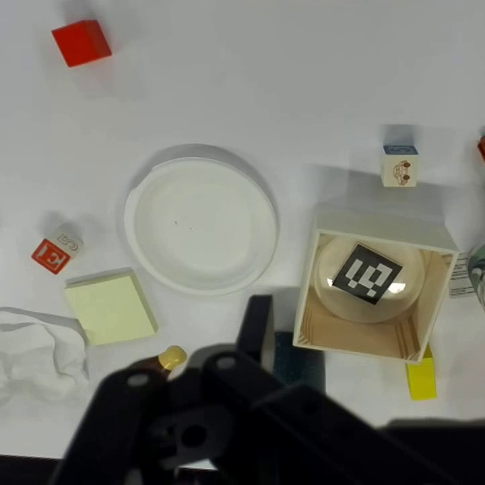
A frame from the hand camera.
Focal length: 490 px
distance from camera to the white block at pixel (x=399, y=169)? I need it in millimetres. Roughly 446 mm from the viewpoint.
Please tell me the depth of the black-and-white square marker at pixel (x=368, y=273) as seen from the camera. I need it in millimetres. The camera is 524 mm from the black-and-white square marker at pixel (x=368, y=273).
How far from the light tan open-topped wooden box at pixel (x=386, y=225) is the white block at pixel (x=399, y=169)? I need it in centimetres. About 5.6 cm, straight-line.
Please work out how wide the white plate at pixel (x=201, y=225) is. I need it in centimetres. Roughly 15.4 cm.
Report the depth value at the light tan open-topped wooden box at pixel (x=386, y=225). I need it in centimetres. Close to 47.0 cm.
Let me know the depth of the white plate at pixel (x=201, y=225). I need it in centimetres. About 50.5 cm from the camera.
